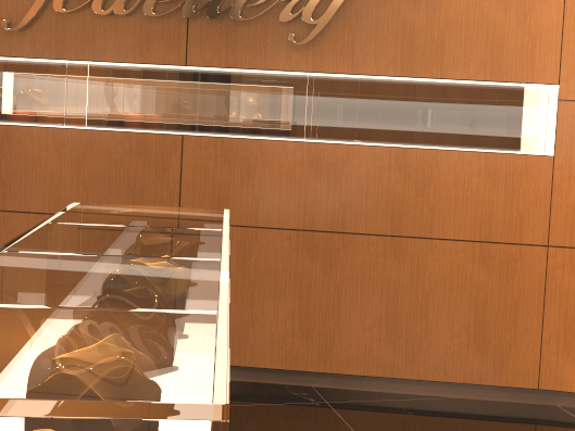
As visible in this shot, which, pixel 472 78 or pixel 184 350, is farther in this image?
pixel 472 78

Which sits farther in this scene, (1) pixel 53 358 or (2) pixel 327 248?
(2) pixel 327 248

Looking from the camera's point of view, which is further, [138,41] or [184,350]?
[138,41]

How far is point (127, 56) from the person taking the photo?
5649 mm

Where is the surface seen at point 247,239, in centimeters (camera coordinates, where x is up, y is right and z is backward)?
(-14, -23, -567)

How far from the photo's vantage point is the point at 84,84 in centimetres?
570

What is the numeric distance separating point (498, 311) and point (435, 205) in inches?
27.8

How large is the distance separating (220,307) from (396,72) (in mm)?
3764

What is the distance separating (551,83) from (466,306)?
1365mm

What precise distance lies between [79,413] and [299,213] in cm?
435

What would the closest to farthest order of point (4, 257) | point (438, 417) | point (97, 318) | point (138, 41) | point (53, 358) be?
point (53, 358)
point (97, 318)
point (4, 257)
point (438, 417)
point (138, 41)

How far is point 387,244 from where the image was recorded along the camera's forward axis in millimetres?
5569

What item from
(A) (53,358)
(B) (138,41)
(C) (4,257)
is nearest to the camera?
(A) (53,358)

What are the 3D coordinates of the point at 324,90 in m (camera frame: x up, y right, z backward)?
(0.72, 0.21, -5.53)

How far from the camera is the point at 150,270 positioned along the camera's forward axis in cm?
230

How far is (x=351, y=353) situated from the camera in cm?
566

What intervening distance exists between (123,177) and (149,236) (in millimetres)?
2897

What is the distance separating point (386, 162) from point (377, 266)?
61 centimetres

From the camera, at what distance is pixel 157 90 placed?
5.65 meters

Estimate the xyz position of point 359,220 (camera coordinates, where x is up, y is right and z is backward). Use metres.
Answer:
(-0.03, 0.42, -5.57)

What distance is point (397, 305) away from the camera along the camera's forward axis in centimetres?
560

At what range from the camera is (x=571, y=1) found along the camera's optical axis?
5302mm

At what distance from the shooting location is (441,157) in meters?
5.48
